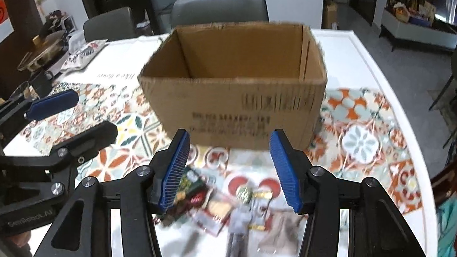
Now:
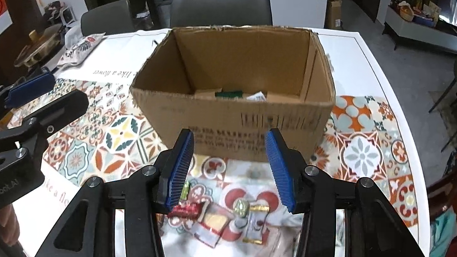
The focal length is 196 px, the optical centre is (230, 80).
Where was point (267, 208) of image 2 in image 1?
[269, 194]
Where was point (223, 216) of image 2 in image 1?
[226, 204]
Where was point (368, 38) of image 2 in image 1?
[365, 41]
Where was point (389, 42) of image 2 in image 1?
[386, 45]
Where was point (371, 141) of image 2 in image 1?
[369, 129]
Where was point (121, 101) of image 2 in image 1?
[125, 100]
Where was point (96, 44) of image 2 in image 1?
[99, 50]
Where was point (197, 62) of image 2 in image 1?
[199, 59]
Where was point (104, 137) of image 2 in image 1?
hidden
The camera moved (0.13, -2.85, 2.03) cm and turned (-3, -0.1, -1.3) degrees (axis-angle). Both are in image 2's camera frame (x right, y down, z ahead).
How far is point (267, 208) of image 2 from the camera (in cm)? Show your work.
Match in image 1: (269, 194)
Lens distortion: too large to triangulate
Estimated depth ~ 22.4 cm
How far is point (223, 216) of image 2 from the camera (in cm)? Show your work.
Match in image 1: (226, 204)
Lens distortion: too large to triangulate
Estimated depth ~ 21.9 cm
